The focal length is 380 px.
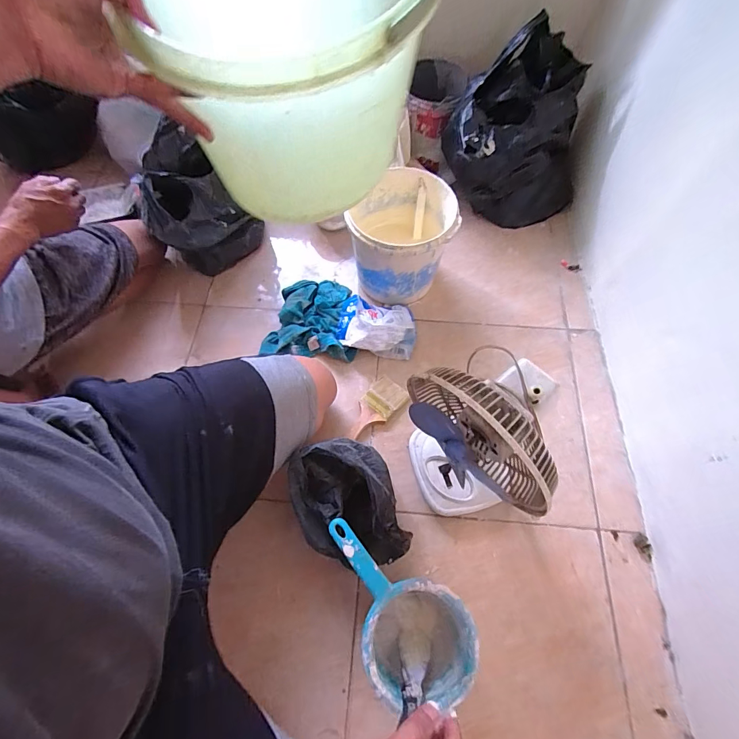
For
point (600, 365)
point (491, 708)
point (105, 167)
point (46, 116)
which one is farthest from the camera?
point (105, 167)

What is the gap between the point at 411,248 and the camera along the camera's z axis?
0.68 m

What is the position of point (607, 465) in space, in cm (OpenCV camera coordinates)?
(43.3, 17.5, 69.8)

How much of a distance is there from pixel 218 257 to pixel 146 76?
1.935ft

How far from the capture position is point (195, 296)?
0.87 metres

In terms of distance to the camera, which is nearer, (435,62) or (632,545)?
(632,545)

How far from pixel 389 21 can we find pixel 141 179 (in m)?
0.57

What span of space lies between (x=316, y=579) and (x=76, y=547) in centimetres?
45.4

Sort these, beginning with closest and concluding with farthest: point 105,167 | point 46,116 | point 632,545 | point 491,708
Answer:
point 491,708, point 632,545, point 46,116, point 105,167

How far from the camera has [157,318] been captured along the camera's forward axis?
0.85 m

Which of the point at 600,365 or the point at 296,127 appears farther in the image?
the point at 600,365

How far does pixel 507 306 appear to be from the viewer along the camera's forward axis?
860 mm

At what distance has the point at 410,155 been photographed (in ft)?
3.26

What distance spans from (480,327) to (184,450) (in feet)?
2.05

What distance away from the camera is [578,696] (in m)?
0.56

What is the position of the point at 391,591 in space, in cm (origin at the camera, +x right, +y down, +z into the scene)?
(3.0, 29.7, 51.3)

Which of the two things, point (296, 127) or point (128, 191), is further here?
point (128, 191)

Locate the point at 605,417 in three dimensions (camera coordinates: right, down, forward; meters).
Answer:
(0.451, 0.092, 0.733)

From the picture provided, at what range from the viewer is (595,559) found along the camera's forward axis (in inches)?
24.85

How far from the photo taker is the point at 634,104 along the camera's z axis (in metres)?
0.74

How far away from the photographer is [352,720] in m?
0.55

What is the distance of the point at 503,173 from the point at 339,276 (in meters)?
0.43

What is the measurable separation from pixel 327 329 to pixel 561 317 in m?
0.51
